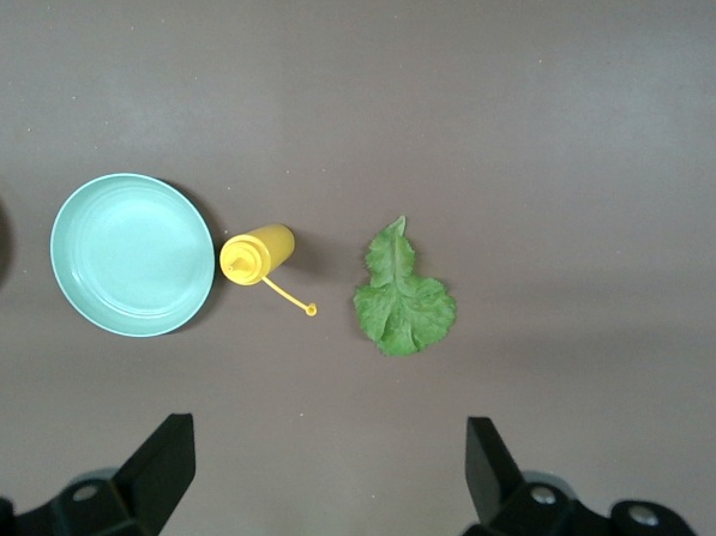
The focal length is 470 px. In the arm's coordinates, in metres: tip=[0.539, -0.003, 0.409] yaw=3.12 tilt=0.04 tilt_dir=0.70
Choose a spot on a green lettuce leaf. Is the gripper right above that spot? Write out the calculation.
Green lettuce leaf: at (405, 309)
Where the gripper would land: (363, 259)
Gap right in the picture: about 0.050 m
Gap up in the picture: about -0.061 m
Picture right, in the arm's axes = (cos(yaw), sin(yaw)) = (cos(3.12), sin(3.12)) = (-1.000, 0.022)
Picture up, in the arm's axes = (-sin(yaw), cos(yaw)) = (-0.022, -1.000)
Move = gap right * picture right + gap up * picture up = 0.050 * (-1.000, 0.022) + (-0.061) * (-0.022, -1.000) = (-0.049, 0.062) m
Goal = tip + move = (0.539, -0.003) + (-0.049, 0.062) = (0.490, 0.059) m
Distance to move = sqrt((-0.049)^2 + 0.062^2) = 0.079 m
Lined up (within 0.02 m)? 0.079 >= 0.02, so no
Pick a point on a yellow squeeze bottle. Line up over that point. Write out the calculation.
Yellow squeeze bottle: at (254, 253)
Where the gripper would land: (363, 259)
Gap right in the picture: about -0.094 m
Gap up in the picture: about 0.028 m
Picture right, in the arm's axes = (cos(yaw), sin(yaw)) = (cos(3.12), sin(3.12)) = (-1.000, 0.022)
Picture up, in the arm's axes = (-sin(yaw), cos(yaw)) = (-0.022, -1.000)
Move = gap right * picture right + gap up * picture up = -0.094 * (-1.000, 0.022) + 0.028 * (-0.022, -1.000) = (0.093, -0.030) m
Goal = tip + move = (0.539, -0.003) + (0.093, -0.030) = (0.632, -0.033) m
Distance to move = sqrt(0.093^2 + (-0.030)^2) = 0.098 m
Lined up to begin with (within 0.02 m)? 0.098 >= 0.02, so no
